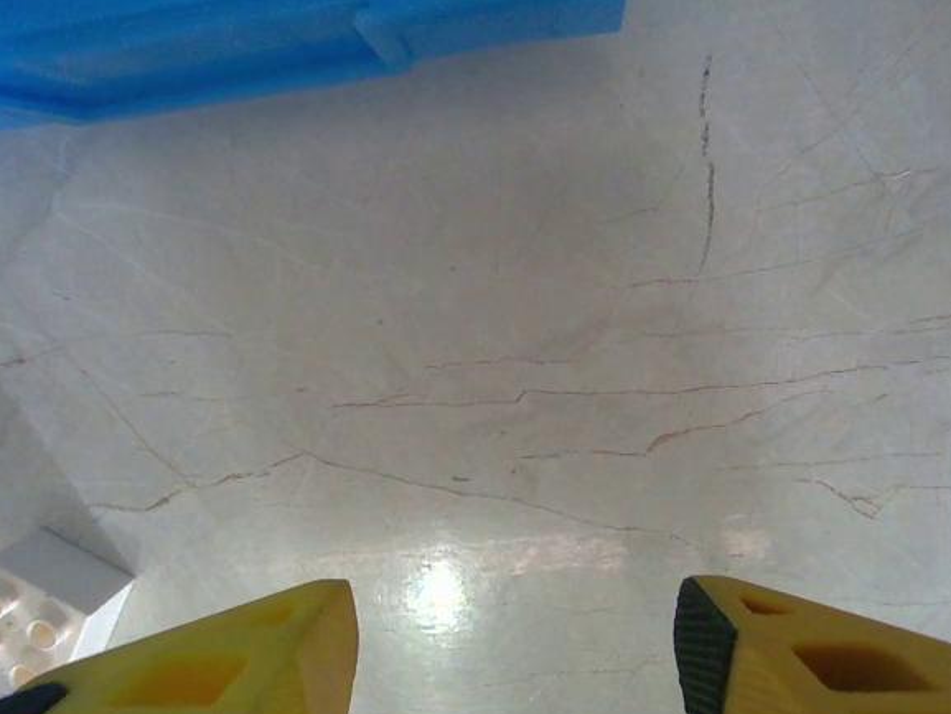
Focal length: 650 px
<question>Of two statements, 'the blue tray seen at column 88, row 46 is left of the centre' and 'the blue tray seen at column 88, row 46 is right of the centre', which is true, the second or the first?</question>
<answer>the first</answer>
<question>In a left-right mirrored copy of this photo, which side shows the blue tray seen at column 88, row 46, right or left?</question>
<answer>right</answer>
